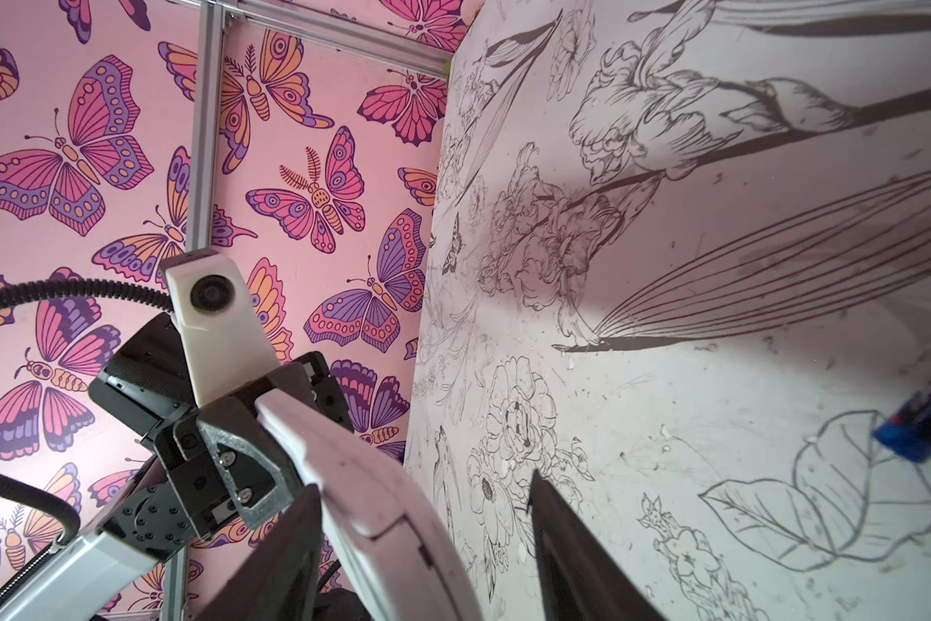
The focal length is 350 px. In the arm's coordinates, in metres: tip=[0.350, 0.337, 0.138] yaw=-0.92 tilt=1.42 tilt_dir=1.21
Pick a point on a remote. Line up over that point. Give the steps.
Remote: at (368, 484)
Where the gripper would land: (762, 503)
Offset right in the image ≈ 0.005 m (as if seen from straight overhead; perspective puts the point's pixel left of the landing spot)
Offset up in the image ≈ 0.004 m
Image right, in the arm's axes = (cos(yaw), sin(yaw)) = (cos(-0.92), sin(-0.92)) = (0.606, -0.796)
Image up, in the arm's axes = (-sin(yaw), cos(yaw)) = (0.796, 0.606)
Move = offset right * image right + offset up * image up = 0.005 * (0.606, -0.796) + 0.004 * (0.796, 0.606) = (0.006, -0.002) m
Target = tip + move = (0.350, 0.337) + (0.006, -0.002) = (0.356, 0.335) m
Length of the move = sqrt(0.006^2 + (-0.002)^2) = 0.006 m
Lined up before the move (within 0.02 m)? 0.006 < 0.02, so yes
